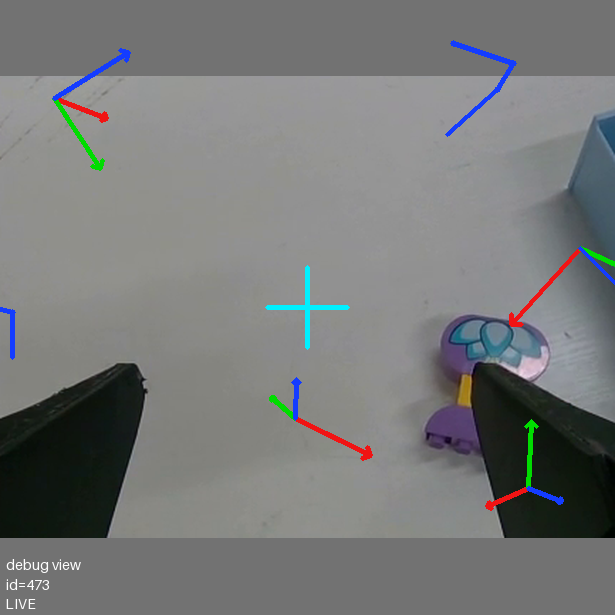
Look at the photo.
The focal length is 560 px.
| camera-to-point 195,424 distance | 37.8 cm |
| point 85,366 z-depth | 41.2 cm |
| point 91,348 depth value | 41.7 cm |
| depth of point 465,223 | 39.5 cm |
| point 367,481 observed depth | 34.2 cm |
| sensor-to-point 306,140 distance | 45.0 cm |
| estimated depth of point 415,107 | 44.2 cm |
